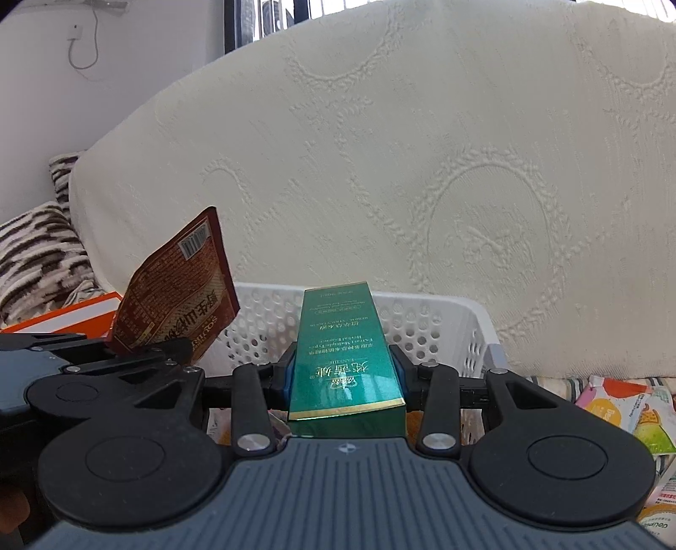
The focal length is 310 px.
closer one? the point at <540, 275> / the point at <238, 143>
Comparing how far the point at <540, 275> and the point at <238, 143> are from the camera, the nearer is the point at <540, 275>.

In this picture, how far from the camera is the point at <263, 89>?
The distance from the camera to the point at <263, 89> is 15.7 inches.

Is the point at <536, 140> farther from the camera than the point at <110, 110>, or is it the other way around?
As for the point at <536, 140> and the point at <110, 110>, the farther away is the point at <110, 110>.

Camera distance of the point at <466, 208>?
Relative to the camera, the point at <466, 208> sits at a depth of 12.2 inches.

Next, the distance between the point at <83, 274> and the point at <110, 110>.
In the real scene, the point at <83, 274> and the point at <110, 110> are separated by 33.7 inches, point to point.

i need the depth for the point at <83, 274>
From where the picture was taken, the point at <83, 274> is about 29.8 inches away.

